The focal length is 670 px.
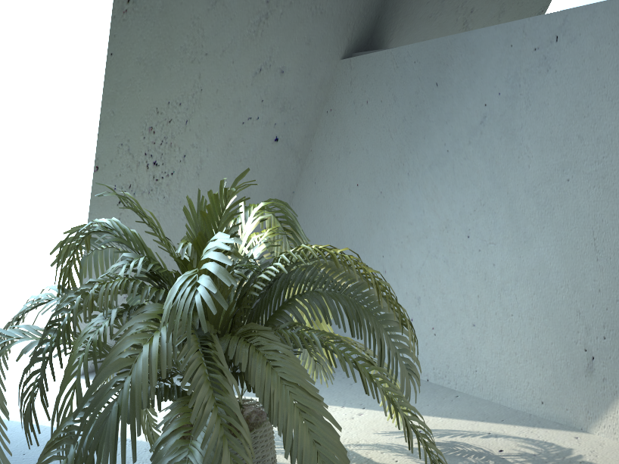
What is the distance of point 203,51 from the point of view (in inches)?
87.7

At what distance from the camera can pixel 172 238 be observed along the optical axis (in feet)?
8.99

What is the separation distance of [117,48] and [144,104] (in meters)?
0.24

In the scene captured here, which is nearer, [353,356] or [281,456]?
[281,456]

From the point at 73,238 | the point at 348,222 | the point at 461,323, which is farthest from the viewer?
the point at 348,222

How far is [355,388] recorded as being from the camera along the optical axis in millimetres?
2509

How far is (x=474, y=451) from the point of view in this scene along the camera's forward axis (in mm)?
1948

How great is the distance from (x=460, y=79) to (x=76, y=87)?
1.29 m

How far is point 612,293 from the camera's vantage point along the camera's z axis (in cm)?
186

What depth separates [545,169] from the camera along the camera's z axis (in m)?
1.96

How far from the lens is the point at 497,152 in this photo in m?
2.09

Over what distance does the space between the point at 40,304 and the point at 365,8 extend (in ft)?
5.20

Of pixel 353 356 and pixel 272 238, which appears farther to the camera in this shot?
pixel 353 356

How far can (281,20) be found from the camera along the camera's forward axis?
232cm

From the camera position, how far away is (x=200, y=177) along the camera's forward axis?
2.60m

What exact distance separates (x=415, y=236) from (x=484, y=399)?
61cm

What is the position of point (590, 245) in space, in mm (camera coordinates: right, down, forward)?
(794, 38, 1886)

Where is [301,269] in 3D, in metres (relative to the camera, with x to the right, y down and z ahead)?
(-0.02, 0.09, 1.62)

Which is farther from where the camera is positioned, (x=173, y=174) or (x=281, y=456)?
(x=173, y=174)

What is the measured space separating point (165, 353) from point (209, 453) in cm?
23

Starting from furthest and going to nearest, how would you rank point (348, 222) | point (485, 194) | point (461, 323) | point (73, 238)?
1. point (348, 222)
2. point (461, 323)
3. point (485, 194)
4. point (73, 238)

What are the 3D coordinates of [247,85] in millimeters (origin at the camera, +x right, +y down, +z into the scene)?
(-226, -529, 2429)

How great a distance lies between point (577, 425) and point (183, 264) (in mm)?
1284
